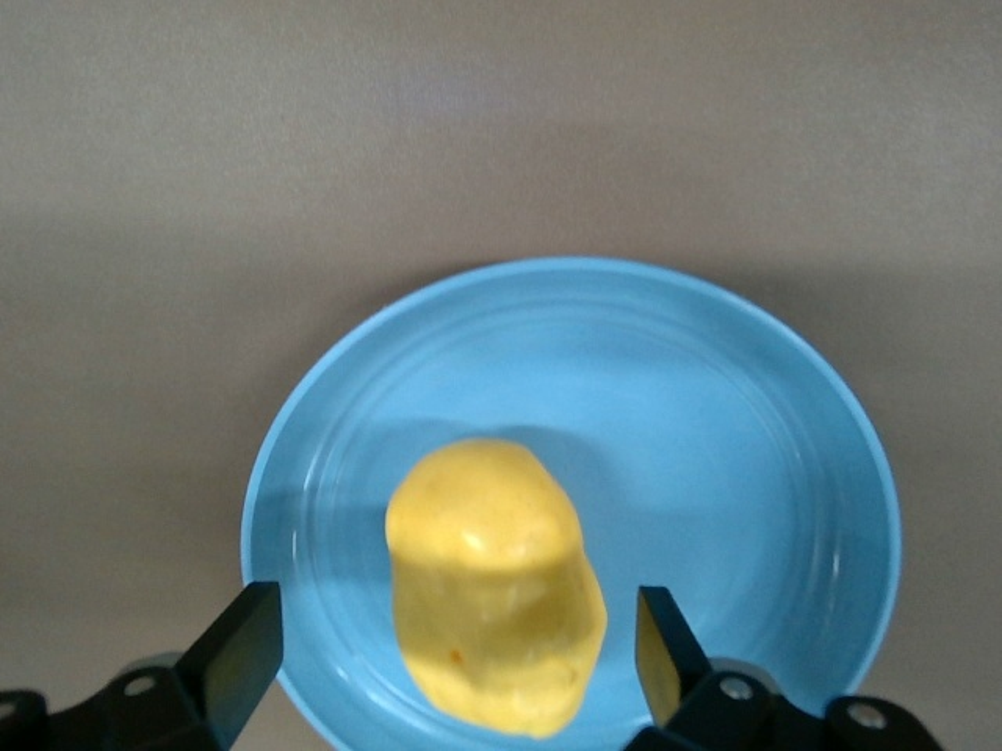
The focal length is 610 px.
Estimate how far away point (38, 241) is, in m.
0.185
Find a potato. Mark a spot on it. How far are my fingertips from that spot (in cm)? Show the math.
Where the fingertips would meet: pixel (465, 598), depth ~ 16.4 cm
Potato: pixel (492, 603), depth ~ 15.4 cm
Ahead = object depth - fingertip depth = 15.4 - 16.4 = -1.0 cm
Right of the fingertips ~ 0.8 cm
Down from the fingertips ~ -0.2 cm
Distance = sqrt(ahead**2 + right**2 + down**2) = sqrt((-1.0)**2 + 0.8**2 + (-0.2)**2) = 1.3 cm
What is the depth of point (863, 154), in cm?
17.2
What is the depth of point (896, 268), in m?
0.180
